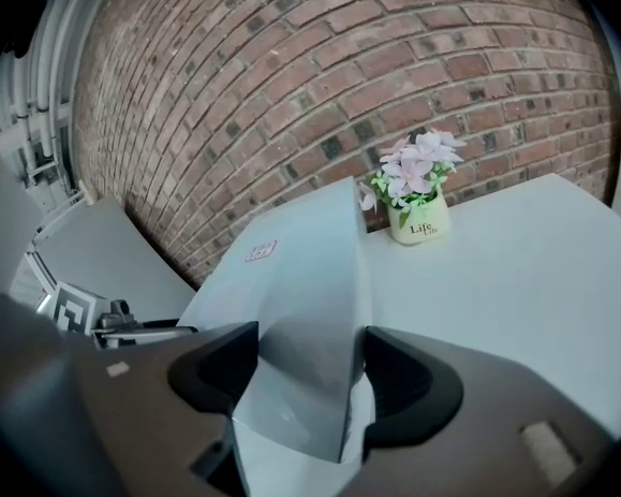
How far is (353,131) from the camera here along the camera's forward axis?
28.7 cm

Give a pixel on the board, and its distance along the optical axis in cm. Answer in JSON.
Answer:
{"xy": [299, 289], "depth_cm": 10.7}

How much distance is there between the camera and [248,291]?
12.5cm

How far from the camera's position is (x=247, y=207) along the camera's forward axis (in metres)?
0.465

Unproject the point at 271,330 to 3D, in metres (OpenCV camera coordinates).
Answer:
(-0.025, 0.053, 0.097)

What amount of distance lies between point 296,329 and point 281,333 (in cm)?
1.1

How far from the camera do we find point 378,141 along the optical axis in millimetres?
287

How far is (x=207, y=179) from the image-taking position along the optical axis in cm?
42.9

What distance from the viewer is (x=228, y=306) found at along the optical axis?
4.90 inches

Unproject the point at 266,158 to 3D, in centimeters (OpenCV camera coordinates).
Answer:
(-10.8, -22.2, 36.1)

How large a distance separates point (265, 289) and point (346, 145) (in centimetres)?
33.5

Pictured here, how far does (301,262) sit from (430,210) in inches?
10.19

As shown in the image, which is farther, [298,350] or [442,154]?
[442,154]

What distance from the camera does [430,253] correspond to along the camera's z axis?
257mm

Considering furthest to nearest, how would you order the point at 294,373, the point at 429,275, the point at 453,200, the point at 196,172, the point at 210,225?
the point at 210,225, the point at 196,172, the point at 453,200, the point at 429,275, the point at 294,373

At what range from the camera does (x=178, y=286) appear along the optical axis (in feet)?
2.396

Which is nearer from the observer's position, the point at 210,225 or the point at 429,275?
the point at 429,275

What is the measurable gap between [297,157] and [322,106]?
122 mm
